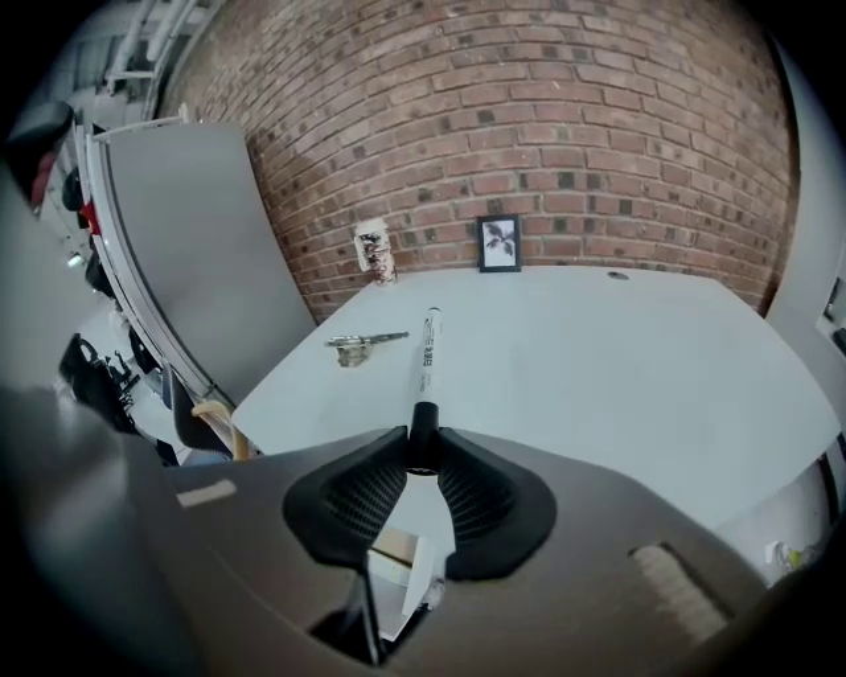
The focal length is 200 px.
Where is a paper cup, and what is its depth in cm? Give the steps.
Pixel: (376, 251)
Edge pixels: (367, 221), (380, 282)
Apparent size = √((380 − 367)² + (282 − 221)²) = 62 px
Real size ≈ 16.8 cm
Depth = focal length × real size ÷ apparent size = 200 × 16.8 ÷ 62 = 54.2 cm
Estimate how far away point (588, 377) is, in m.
0.20
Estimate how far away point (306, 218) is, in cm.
61.2
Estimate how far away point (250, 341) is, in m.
0.56
